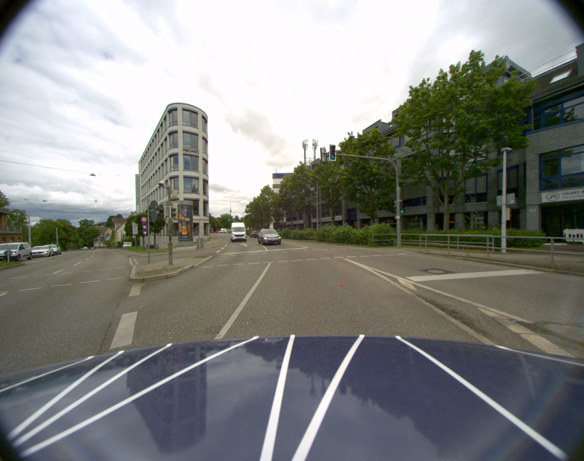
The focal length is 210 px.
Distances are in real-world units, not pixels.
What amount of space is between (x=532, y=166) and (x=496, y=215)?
625cm

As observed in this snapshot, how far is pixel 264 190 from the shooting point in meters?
59.3

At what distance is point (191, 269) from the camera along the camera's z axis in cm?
923

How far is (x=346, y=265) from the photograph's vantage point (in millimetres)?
8620

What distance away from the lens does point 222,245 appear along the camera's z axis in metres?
22.8

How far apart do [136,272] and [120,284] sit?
270 cm

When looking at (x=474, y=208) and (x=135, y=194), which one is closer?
(x=474, y=208)

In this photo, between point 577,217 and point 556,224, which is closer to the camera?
point 577,217

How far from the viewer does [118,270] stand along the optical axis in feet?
36.5

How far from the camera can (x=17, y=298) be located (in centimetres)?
621

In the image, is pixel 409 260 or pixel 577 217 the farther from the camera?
pixel 577 217

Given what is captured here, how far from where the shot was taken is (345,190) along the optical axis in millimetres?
28707

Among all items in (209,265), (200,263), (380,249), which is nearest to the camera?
(209,265)

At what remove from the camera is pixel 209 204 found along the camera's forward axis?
34.9 meters

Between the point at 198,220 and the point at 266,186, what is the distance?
3073cm

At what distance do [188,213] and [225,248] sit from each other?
557 cm

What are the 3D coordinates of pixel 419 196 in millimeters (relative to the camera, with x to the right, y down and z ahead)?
(14437, -4170, 23429)

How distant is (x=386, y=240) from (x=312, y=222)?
102ft

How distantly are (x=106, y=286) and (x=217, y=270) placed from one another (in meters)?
3.69

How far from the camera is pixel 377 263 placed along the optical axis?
8.75 metres

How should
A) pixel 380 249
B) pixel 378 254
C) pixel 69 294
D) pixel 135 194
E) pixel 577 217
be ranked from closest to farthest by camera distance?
pixel 69 294 → pixel 378 254 → pixel 380 249 → pixel 577 217 → pixel 135 194

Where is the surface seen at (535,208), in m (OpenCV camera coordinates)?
(18.05, -1.81, 15.25)

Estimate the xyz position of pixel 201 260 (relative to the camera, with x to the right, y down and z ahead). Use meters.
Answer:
(-5.45, 1.67, 12.24)
